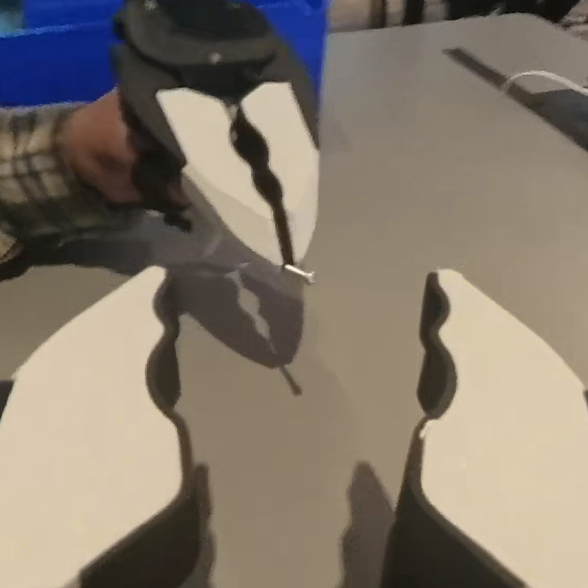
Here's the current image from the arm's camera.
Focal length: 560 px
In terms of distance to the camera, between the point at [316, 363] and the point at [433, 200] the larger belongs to the point at [433, 200].
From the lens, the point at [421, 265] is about 35.9 centimeters away.
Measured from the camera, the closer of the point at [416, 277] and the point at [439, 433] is the point at [439, 433].
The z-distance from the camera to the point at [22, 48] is 45.0 centimeters.
